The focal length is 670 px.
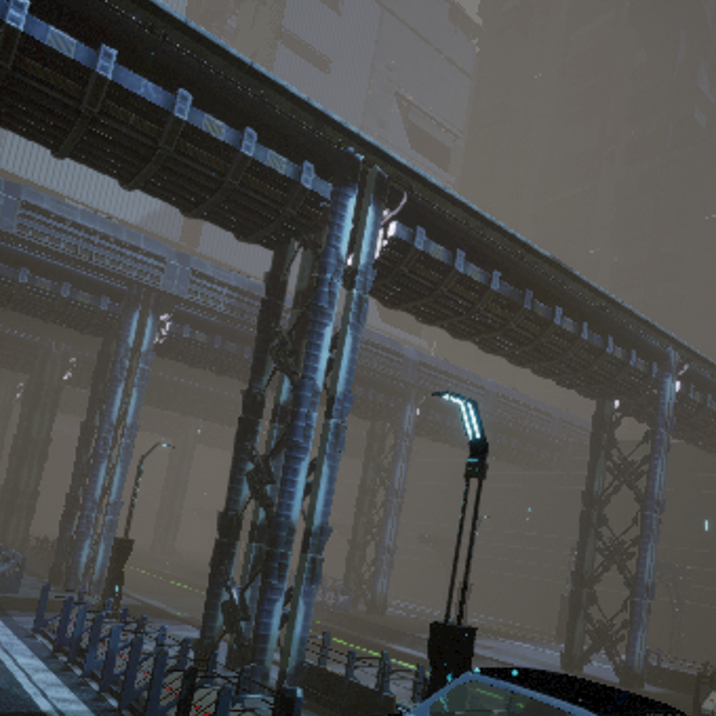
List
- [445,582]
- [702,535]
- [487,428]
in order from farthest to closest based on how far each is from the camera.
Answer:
[445,582] > [487,428] > [702,535]

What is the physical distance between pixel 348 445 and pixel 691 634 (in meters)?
28.0

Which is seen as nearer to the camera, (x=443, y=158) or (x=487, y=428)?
(x=487, y=428)

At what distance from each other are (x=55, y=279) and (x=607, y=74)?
62.4 m

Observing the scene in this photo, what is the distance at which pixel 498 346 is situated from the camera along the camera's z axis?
2107 centimetres

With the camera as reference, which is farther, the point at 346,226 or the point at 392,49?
the point at 392,49

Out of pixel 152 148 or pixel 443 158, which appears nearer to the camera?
pixel 152 148

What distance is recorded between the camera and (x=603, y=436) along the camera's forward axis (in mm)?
24672

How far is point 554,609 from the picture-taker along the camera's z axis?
3853 centimetres

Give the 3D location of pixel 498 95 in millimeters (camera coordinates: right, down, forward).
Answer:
(16733, -29106, 82217)

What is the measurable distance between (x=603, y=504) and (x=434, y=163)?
183 ft

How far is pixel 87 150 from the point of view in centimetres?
1511

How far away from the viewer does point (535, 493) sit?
4258 cm

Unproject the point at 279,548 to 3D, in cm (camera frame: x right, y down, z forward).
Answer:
(-158, 401, 1385)

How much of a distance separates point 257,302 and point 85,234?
687 centimetres

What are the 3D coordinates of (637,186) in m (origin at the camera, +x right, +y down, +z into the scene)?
(24.49, -14.50, 59.17)

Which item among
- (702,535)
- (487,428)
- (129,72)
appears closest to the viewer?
(129,72)

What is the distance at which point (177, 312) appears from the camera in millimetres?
29185

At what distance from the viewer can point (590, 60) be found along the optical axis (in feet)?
242

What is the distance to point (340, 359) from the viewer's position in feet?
50.8

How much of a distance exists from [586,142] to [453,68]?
16072mm

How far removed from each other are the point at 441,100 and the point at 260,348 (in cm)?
6408

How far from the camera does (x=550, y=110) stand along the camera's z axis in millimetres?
78103
